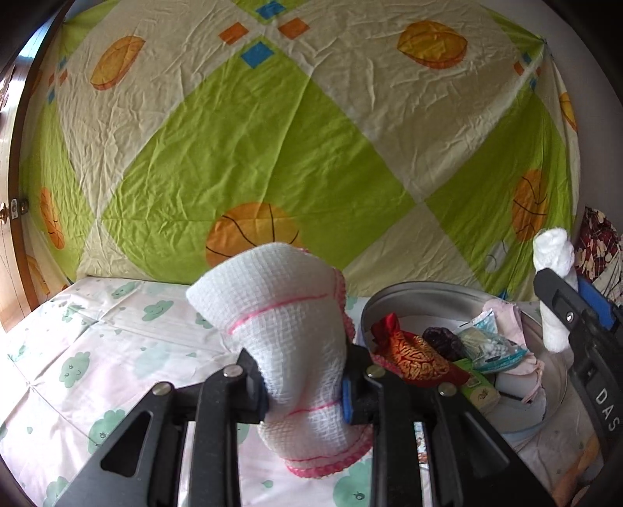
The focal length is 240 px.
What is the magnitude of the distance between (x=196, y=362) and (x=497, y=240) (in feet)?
1.77

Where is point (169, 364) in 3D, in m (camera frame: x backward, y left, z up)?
(-0.224, 0.154, -0.111)

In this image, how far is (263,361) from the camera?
78 mm

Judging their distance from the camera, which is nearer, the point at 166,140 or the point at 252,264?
the point at 252,264

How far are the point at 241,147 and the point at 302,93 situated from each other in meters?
0.11

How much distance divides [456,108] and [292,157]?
280mm

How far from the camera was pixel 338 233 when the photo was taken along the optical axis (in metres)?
0.35

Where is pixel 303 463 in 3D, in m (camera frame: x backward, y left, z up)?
(-0.072, 0.000, -0.079)

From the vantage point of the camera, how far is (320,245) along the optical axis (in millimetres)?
354

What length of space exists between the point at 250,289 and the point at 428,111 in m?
0.36

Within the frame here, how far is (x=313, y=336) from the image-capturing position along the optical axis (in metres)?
0.08

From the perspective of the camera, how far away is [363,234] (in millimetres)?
351

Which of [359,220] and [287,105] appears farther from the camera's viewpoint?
[359,220]

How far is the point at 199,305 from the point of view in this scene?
0.290ft

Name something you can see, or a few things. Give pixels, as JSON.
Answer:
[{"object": "cloud-print bedsheet", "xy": [90, 351]}, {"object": "wooden door", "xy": [9, 218]}]

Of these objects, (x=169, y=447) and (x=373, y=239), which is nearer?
(x=169, y=447)

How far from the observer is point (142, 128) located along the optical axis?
263 mm

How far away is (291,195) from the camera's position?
0.31 meters
